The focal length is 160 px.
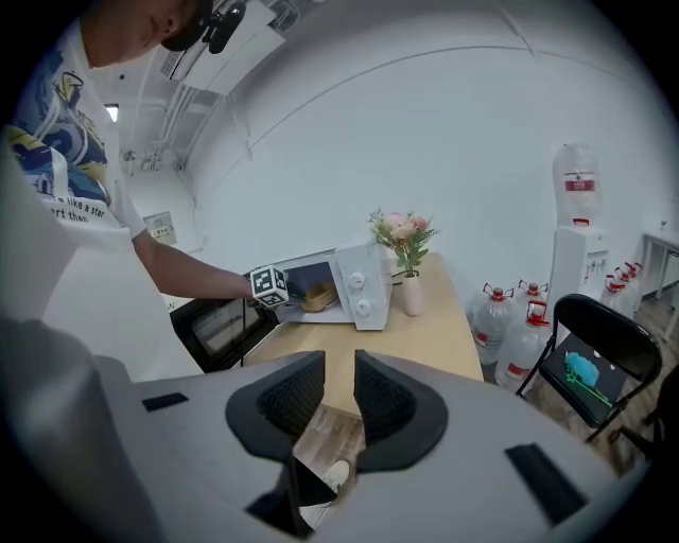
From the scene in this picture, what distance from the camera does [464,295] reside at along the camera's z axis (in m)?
0.939

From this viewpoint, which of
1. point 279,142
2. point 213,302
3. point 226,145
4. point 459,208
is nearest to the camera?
point 213,302

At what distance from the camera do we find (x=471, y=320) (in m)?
0.926

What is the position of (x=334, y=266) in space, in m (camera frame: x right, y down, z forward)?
(-0.016, -0.009, 0.429)

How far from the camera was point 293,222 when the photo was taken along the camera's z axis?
132.2 cm

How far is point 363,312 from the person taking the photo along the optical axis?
400mm

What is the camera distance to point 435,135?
0.717 metres

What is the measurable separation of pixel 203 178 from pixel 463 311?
10.242 ft

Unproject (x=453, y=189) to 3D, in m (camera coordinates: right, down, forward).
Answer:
(0.681, -0.488, 0.789)

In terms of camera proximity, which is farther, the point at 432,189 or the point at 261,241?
the point at 261,241

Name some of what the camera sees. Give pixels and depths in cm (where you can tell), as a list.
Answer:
- tan bowl [315,300]: 52.2 cm
- water dispenser [579,244]

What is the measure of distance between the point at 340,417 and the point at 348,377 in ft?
0.283

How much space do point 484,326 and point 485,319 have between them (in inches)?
1.63

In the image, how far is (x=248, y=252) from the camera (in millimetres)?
1701

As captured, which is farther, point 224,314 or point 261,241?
point 261,241

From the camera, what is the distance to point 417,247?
0.405m

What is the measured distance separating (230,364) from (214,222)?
226.1cm

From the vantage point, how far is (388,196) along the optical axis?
0.963m
